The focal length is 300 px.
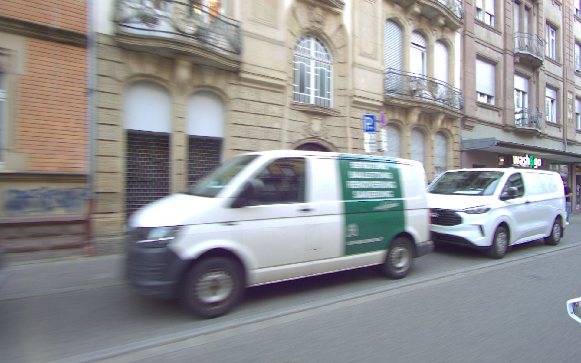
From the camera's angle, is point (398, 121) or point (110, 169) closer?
point (110, 169)

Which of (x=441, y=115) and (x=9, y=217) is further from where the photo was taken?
(x=441, y=115)

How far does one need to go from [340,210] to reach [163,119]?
4851 millimetres

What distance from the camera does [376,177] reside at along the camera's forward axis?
15.2 feet

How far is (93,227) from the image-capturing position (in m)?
5.88

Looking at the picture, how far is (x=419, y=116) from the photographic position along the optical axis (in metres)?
11.2

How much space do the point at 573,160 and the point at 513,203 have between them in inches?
650

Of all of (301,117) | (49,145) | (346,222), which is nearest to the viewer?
(346,222)

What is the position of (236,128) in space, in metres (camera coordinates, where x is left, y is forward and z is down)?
(1.40, 7.46, -1.32)

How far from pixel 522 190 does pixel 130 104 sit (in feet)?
30.1

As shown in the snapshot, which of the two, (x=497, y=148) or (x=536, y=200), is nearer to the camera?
(x=536, y=200)

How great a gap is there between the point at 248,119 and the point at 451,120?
29.3 feet

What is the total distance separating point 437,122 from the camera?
1140 cm

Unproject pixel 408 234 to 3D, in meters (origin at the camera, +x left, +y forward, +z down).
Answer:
(-1.96, 5.05, 0.83)

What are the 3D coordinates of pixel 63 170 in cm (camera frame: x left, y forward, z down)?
(435, 567, -24)

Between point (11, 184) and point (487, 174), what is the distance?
9.80 meters

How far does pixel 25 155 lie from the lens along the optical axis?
546cm

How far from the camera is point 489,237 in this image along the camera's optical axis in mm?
6130

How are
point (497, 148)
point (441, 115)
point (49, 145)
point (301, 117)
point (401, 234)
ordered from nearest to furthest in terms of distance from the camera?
point (401, 234)
point (49, 145)
point (301, 117)
point (441, 115)
point (497, 148)

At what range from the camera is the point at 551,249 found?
6983 mm

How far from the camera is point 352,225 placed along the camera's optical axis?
13.8ft

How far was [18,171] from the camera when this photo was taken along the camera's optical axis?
5.31 metres

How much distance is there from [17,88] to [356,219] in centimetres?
636
